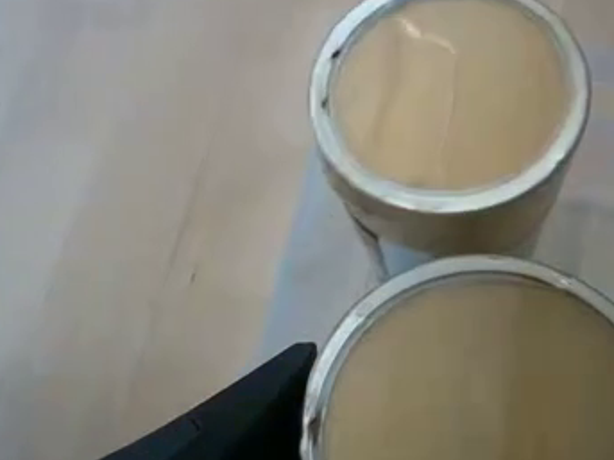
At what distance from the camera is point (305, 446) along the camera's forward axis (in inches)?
3.26

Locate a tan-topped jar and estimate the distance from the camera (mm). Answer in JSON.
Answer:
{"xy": [493, 428], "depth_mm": 79}

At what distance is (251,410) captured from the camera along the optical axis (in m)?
0.08

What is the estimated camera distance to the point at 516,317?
8.6 centimetres

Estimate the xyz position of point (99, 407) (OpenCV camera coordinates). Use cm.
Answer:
(-8.0, 7.0, 23.9)

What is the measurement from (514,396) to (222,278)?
176 millimetres

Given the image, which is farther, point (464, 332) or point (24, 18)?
point (24, 18)

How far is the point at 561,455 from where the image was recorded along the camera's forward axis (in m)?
0.08

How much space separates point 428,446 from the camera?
80 mm

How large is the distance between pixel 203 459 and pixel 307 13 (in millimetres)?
246

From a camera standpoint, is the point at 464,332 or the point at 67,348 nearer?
the point at 464,332

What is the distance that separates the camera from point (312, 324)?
22.9 cm

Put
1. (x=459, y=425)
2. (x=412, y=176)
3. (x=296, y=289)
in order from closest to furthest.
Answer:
1. (x=459, y=425)
2. (x=412, y=176)
3. (x=296, y=289)

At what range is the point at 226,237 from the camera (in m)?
0.25

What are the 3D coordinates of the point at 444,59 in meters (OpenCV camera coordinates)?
(0.029, -0.036, 0.122)

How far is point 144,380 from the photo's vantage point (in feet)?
0.78

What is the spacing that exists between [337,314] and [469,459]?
0.15m

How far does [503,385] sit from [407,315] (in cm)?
1.8
